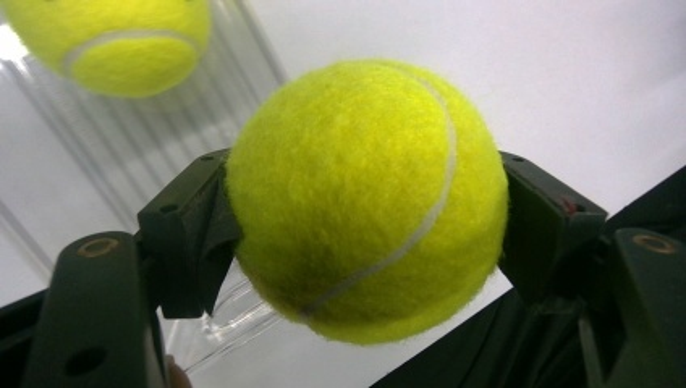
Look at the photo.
Depth-wise, of the spot at pixel (643, 29) and the spot at pixel (411, 144), the nearer is the spot at pixel (411, 144).
The camera's distance to the spot at pixel (437, 280) comes out to 74 millimetres.
Of the spot at pixel (292, 341) and the spot at pixel (484, 301), the lower depth value goes to the spot at pixel (292, 341).
From the viewpoint of this photo, the spot at pixel (411, 92) is 76 millimetres away.
